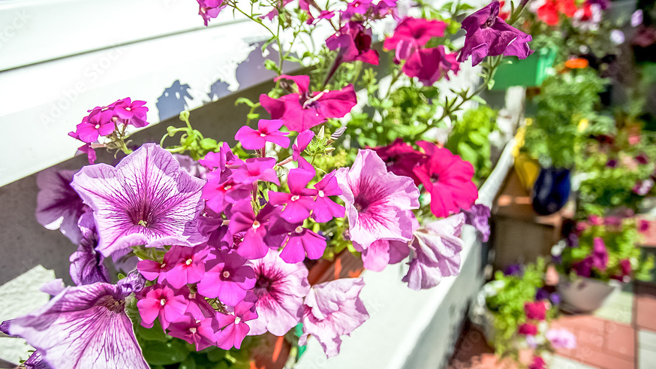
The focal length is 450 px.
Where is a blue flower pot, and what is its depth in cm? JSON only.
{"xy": [551, 190], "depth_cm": 113.9}
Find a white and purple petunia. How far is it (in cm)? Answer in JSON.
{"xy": [87, 337], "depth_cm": 28.1}
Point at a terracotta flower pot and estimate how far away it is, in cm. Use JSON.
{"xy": [269, 358], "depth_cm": 43.4}
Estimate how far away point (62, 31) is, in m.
0.392
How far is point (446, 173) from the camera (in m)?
0.396
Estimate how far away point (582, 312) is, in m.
1.302
